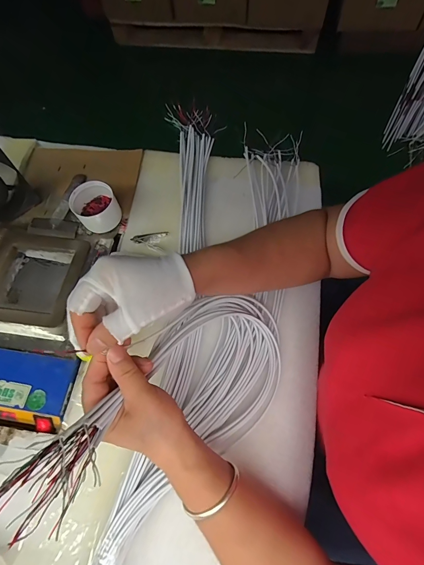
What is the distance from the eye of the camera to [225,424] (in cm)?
37.2

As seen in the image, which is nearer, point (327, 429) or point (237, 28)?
point (327, 429)

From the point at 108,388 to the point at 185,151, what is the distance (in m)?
0.41

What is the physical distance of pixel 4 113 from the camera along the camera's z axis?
5.297ft

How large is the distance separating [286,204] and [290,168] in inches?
2.93

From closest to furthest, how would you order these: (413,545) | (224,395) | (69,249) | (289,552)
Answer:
(413,545) → (289,552) → (224,395) → (69,249)

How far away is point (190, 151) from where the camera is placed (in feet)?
1.78

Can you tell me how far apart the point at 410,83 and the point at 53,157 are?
76.4 centimetres

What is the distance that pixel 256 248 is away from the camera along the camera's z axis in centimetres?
34.4

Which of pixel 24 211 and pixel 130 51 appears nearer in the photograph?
pixel 24 211

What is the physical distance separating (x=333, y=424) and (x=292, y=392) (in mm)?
81

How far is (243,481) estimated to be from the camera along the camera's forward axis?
30.5 cm

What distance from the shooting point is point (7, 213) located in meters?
0.52

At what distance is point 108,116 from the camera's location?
161.7 centimetres

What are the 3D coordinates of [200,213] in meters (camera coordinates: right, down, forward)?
(-0.019, -0.110, 0.500)

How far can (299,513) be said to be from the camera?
1.126 ft

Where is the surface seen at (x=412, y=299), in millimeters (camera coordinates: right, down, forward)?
(153, 13, 241)

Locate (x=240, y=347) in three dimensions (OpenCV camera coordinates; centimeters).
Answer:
(3.7, 8.4, 41.0)

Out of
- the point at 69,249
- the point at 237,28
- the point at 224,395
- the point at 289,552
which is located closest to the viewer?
the point at 289,552

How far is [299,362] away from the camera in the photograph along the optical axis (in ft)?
1.33

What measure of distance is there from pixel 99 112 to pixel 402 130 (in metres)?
1.42

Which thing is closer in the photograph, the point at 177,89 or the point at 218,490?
the point at 218,490

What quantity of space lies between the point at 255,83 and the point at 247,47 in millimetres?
169
